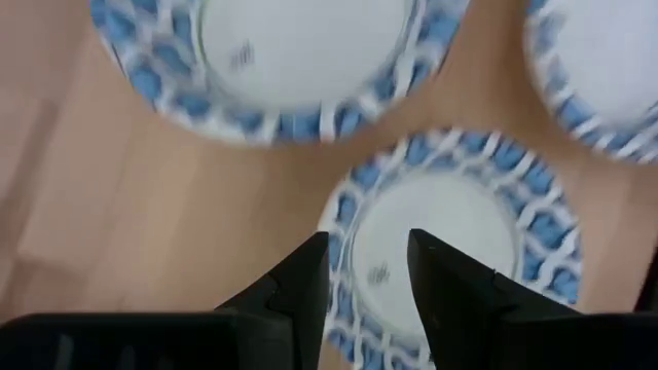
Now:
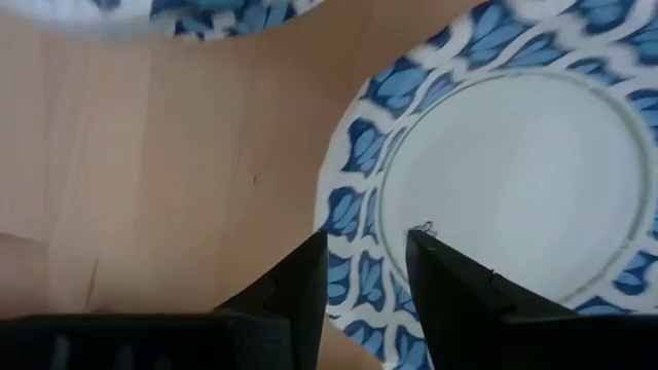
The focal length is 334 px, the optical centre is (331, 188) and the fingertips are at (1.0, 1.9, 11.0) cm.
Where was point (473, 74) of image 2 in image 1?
[410, 172]
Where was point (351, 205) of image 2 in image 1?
[336, 246]
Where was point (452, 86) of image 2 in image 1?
[398, 179]
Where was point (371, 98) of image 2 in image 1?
[353, 177]
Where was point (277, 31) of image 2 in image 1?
[295, 149]
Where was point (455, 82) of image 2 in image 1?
[400, 176]
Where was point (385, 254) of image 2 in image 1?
[353, 287]
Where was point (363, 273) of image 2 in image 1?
[340, 297]
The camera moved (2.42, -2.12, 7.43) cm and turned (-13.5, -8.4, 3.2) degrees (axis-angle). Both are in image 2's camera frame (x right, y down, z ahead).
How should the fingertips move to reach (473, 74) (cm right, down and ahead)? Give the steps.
In image 1: (410, 172)
Lens distortion: small, but there's too little parallax to triangulate reliably
Depth by eye ≈ 13.3 cm
Right of the camera = (x - centre x) · depth / focal length = (473 - 331) · 13.3 / 334 = 5.7 cm
Down from the camera = (y - centre y) · depth / focal length = (74 - 188) · 13.3 / 334 = -4.5 cm
From the fingertips = (right, down, depth) - fingertips = (5.7, -4.5, 13.3) - (1.0, 1.9, 11.0) = (4.7, -6.4, 2.3) cm
Between the fingers? no
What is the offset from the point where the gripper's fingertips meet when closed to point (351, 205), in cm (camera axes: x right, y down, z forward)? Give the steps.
In image 1: (336, 246)
Lens distortion: small
Corrected for the turn = (336, 246) rotated by (13.5, 8.4, -3.2) degrees = (386, 165)
Shift in y = 165 - 205 = -40 px
Pixels from centre = 165 - 188 = -23 px
Depth = (focal length · move down - pixels from centre · move ahead) / shift = (334 · (-2.12) - (-23) · 7.43) / (-40) = (-708.08 - (-170.89)) / (-40) = -537.19 / (-40) = 13.4 cm
Right of the camera = (x - centre x) · depth / focal length = (351 - 331) · 13.4 / 334 = 0.8 cm
Down from the camera = (y - centre y) · depth / focal length = (205 - 188) · 13.4 / 334 = 0.7 cm
From the fingertips = (right, down, depth) - fingertips = (0.8, 0.7, 13.4) - (1.0, 1.9, 11.0) = (-0.2, -1.2, 2.4) cm
Between the fingers? no
